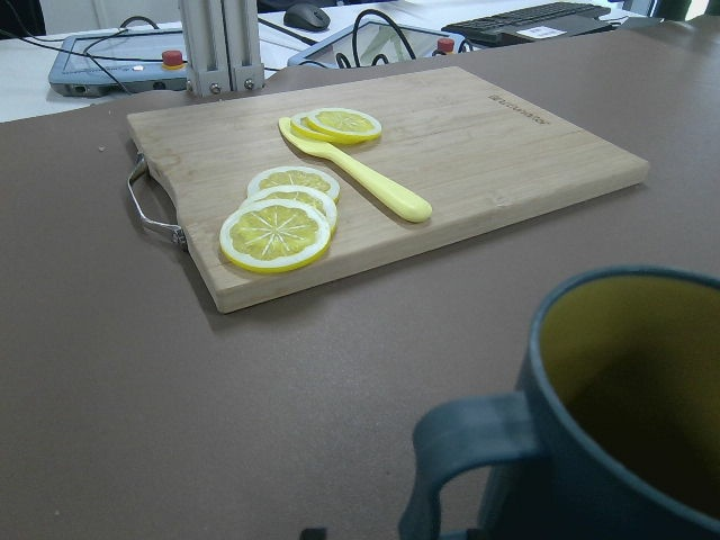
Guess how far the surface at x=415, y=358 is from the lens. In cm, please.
24.6 cm
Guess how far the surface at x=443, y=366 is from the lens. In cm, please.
24.3 cm
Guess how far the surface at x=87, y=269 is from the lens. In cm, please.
28.8 cm
